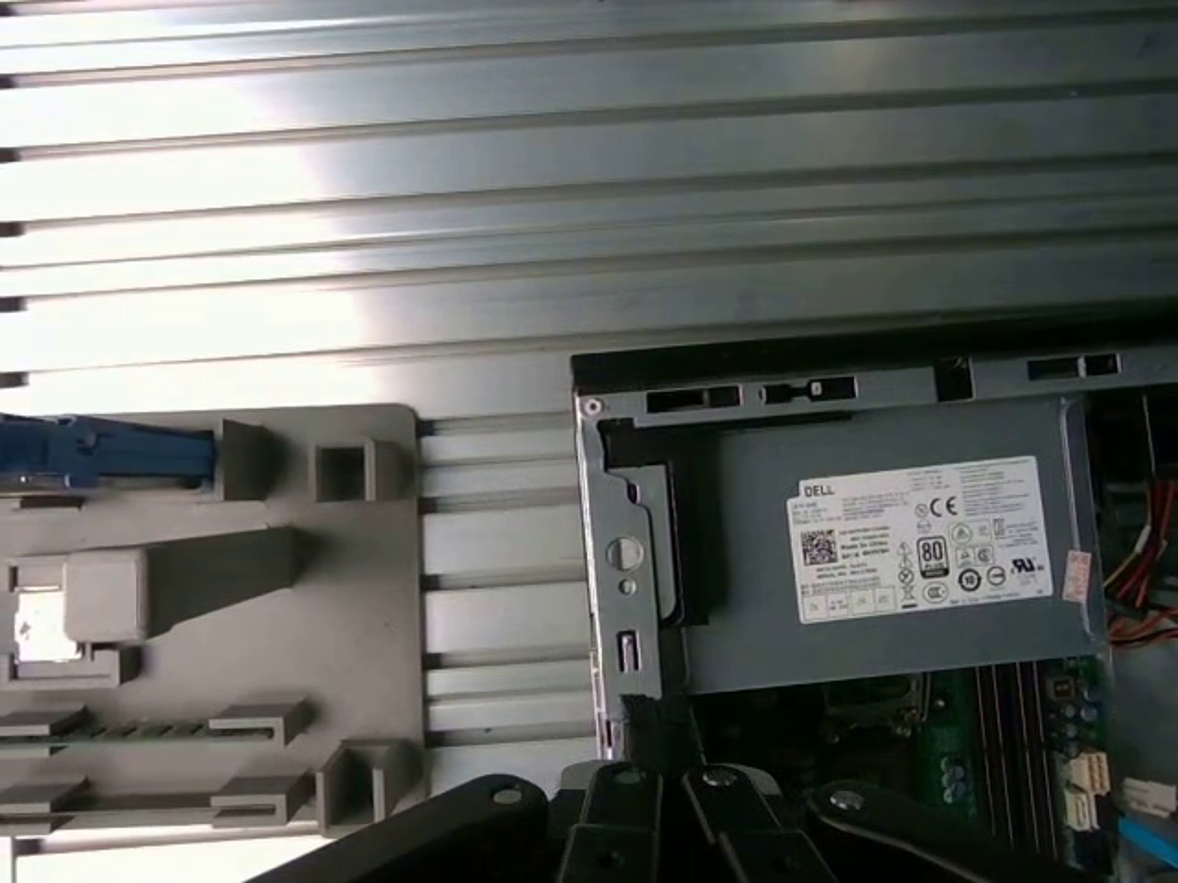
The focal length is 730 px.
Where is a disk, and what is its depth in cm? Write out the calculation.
Position in the image: (113, 455)
Endpoints: (107, 478), (109, 419)
Apparent size = √((109 - 107)² + (478 - 419)²) = 59 px
Actual size ≈ 2.1 cm
Depth = focal length · actual size / apparent size = 730 · 2.1 / 59 = 26.0 cm
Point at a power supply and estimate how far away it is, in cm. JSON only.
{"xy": [886, 552], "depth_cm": 21.6}
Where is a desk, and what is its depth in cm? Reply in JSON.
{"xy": [553, 184], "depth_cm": 37.9}
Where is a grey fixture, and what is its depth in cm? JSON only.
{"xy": [350, 607], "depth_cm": 36.5}
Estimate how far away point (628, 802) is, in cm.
10.4
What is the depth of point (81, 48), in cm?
37.9
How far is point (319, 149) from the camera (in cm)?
37.9
